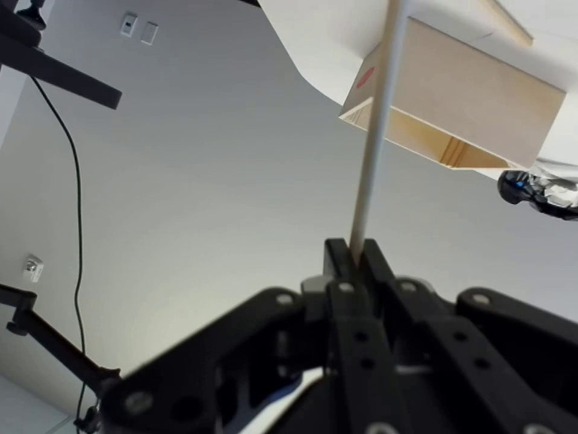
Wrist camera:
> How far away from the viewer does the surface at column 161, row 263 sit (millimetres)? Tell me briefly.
From the lens, the surface at column 161, row 263 is about 2827 mm away.
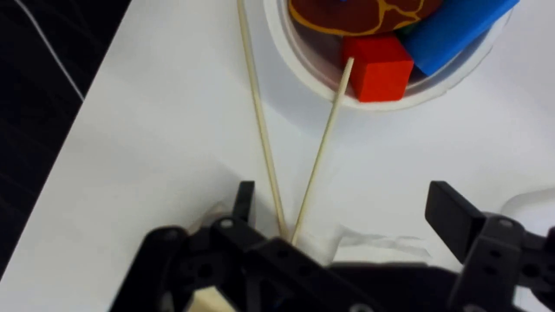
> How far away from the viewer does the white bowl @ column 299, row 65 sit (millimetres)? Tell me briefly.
From the lens, the white bowl @ column 299, row 65 is about 226 mm away.
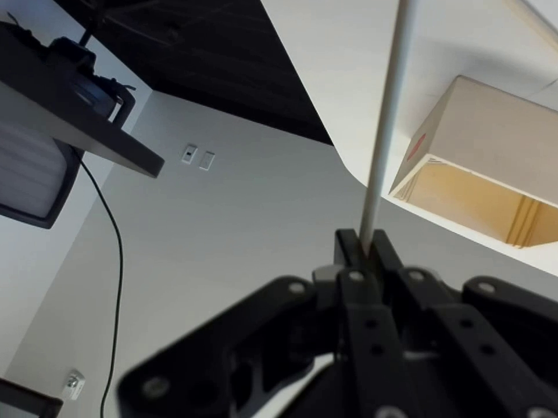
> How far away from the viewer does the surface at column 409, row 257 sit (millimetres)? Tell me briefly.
From the lens, the surface at column 409, row 257 is about 2567 mm away.
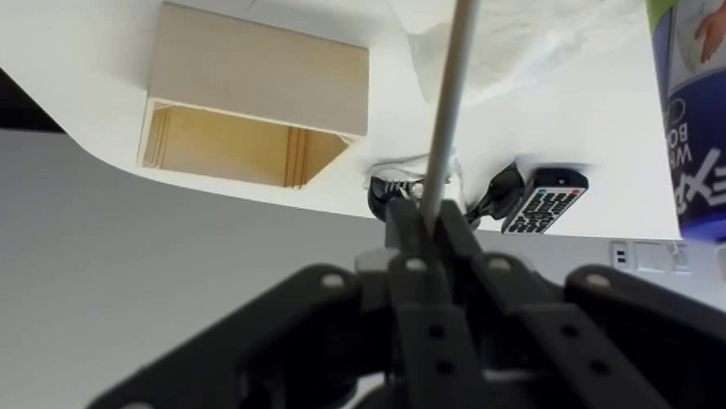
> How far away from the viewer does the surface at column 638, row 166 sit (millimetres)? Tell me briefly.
From the lens, the surface at column 638, row 166 is about 603 mm away.
